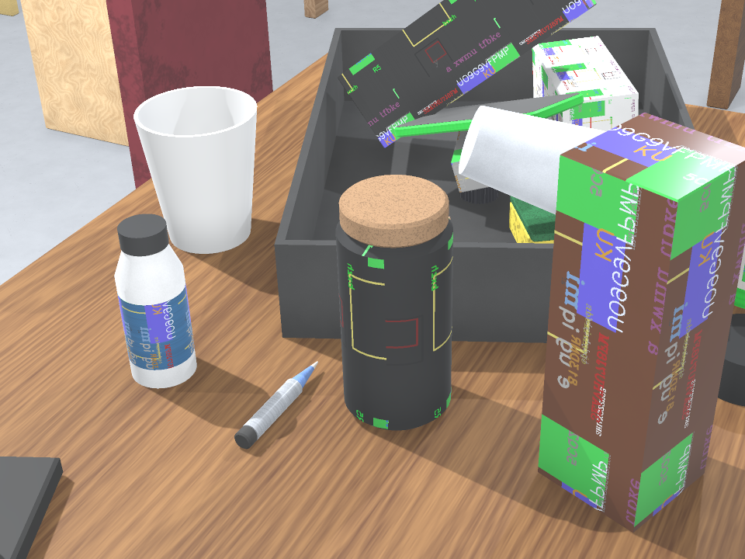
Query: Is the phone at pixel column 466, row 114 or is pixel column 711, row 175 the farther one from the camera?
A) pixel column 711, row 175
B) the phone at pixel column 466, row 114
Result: B
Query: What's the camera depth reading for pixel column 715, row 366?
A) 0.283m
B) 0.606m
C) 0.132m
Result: B
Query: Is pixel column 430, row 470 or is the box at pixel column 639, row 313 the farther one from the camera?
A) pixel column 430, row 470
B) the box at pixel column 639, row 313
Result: A
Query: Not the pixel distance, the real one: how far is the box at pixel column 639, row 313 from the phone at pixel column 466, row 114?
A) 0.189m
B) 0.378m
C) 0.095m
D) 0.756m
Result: B
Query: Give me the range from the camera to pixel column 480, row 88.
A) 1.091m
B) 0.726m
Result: A
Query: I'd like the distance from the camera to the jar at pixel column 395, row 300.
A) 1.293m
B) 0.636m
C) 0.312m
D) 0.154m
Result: B
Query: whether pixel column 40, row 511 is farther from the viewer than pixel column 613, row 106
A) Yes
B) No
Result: B
